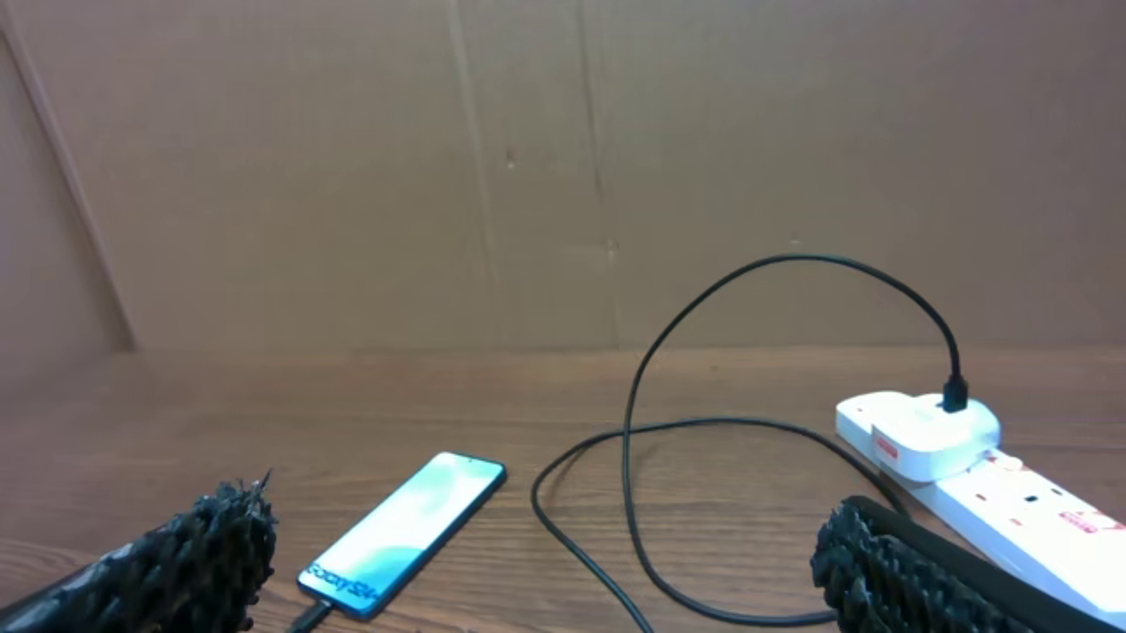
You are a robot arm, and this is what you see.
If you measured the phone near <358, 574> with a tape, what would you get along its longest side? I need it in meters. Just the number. 0.154
